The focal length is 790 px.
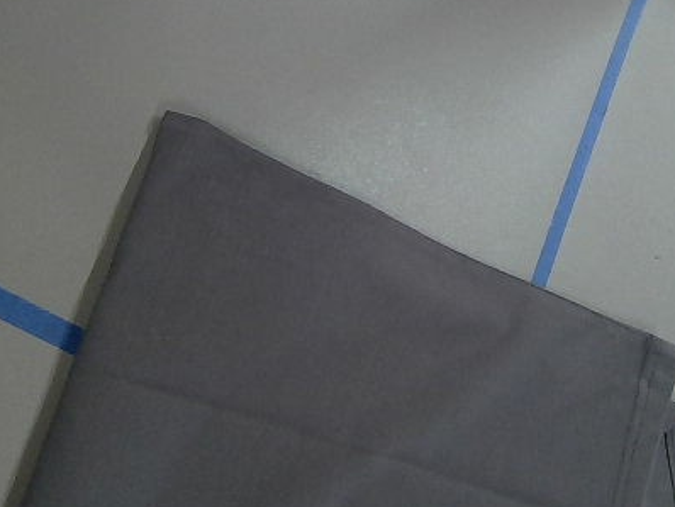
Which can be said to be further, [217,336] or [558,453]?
[558,453]

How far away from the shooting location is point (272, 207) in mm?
333

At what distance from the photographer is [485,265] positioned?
1.286 feet

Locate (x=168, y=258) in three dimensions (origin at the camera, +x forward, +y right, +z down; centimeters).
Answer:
(30.7, -6.6, 0.2)

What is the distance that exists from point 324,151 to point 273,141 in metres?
0.025

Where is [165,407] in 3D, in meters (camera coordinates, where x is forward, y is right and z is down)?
(0.302, -0.066, 0.059)

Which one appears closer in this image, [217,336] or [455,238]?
[217,336]

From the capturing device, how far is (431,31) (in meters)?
0.389

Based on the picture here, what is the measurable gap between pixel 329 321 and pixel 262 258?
0.042 m

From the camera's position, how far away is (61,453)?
0.282 meters

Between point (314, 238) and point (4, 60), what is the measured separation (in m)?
0.141

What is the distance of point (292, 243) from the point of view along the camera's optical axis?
1.105 ft

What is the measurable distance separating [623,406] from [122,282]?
0.917 feet

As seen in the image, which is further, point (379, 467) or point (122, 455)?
point (379, 467)

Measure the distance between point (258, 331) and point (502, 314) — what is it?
13.4 centimetres

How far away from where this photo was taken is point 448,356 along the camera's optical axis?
37.4 centimetres

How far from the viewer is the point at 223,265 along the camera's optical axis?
31.9 cm

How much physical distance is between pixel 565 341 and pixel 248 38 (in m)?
0.222

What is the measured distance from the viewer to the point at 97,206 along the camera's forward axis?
299 mm

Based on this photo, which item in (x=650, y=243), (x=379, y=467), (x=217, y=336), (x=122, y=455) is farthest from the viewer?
(x=650, y=243)

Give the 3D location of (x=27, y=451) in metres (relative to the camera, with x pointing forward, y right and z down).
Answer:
(0.278, -0.110, 0.071)

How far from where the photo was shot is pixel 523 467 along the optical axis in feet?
1.277

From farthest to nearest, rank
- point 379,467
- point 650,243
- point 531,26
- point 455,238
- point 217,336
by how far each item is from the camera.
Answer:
point 650,243 → point 531,26 → point 455,238 → point 379,467 → point 217,336
